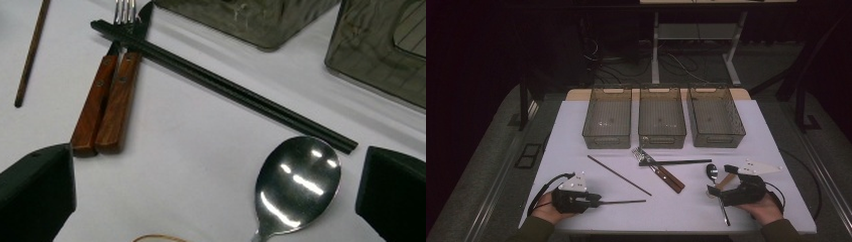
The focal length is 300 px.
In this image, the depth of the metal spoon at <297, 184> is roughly 14.4 centimeters.
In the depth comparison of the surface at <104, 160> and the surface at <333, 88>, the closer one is the surface at <104, 160>.
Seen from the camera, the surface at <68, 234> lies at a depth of 14.1 centimeters.
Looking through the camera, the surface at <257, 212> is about 14.4 centimeters away.
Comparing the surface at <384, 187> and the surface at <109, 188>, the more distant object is the surface at <109, 188>.
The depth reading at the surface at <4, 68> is 24.9 centimeters.
